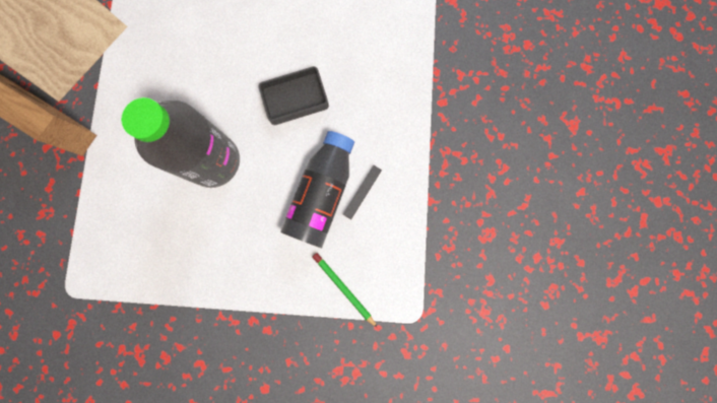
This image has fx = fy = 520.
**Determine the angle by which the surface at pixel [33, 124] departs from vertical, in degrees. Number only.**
90

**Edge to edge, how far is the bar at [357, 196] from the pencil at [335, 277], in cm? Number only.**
4

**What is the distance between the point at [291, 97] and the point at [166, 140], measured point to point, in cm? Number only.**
18

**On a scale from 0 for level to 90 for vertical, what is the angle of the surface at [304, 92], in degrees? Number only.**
0

